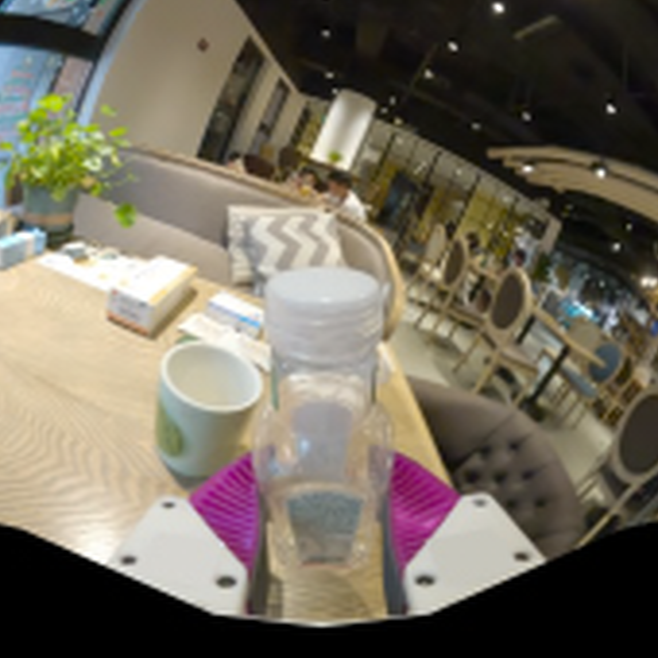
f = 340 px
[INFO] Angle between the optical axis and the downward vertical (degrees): 67
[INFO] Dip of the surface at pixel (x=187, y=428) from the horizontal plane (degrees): 89
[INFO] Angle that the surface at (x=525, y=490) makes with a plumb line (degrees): 26
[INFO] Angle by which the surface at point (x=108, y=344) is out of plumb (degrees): 90
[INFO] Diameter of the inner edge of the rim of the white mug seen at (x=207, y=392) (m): 0.08
